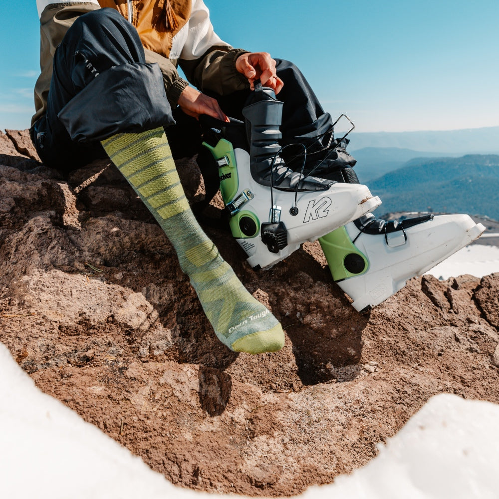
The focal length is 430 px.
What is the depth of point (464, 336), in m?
0.826
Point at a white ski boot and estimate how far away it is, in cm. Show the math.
Position in the image: (275, 188)
Endpoints: (205, 118), (317, 237)
Span in pixels = √((317 − 205)² + (237 − 118)²) = 163 px
Physical span ≈ 30.6 cm
Distance from the camera = focal length × physical span / span in pixels = 430 × 30.6 / 163 = 80.7 cm
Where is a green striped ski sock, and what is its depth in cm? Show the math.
Position in the image: (193, 244)
Endpoints: (124, 134), (261, 352)
Span in pixels = √((261 − 124)² + (352 − 134)²) = 257 px
Physical span ≈ 40.5 cm
Distance from the camera = focal length × physical span / span in pixels = 430 × 40.5 / 257 = 67.8 cm
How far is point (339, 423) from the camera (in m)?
0.612
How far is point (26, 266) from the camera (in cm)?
66.5
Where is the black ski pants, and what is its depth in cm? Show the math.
Position in the image: (138, 96)
Endpoints: (51, 91), (330, 118)
Span in pixels = √((330 − 51)² + (118 − 91)²) = 280 px
Physical span ≈ 41.0 cm
Distance from the camera = focal length × physical span / span in pixels = 430 × 41.0 / 280 = 63.0 cm
